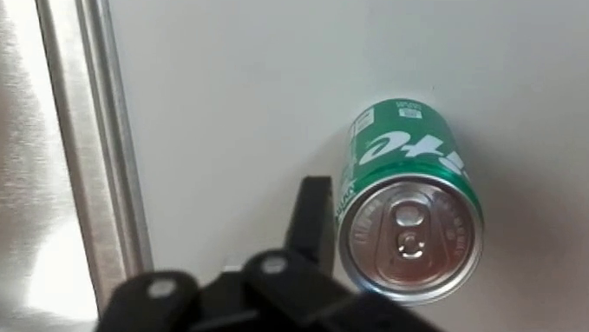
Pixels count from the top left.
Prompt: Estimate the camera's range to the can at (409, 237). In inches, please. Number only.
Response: 9.3

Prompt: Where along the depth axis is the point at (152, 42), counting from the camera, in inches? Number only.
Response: 12.7

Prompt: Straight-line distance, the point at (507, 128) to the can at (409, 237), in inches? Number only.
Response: 4.4

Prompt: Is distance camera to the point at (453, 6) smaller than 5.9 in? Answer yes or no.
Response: No.

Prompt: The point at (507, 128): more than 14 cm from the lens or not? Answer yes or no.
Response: Yes.

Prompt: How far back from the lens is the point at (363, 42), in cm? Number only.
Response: 30.8

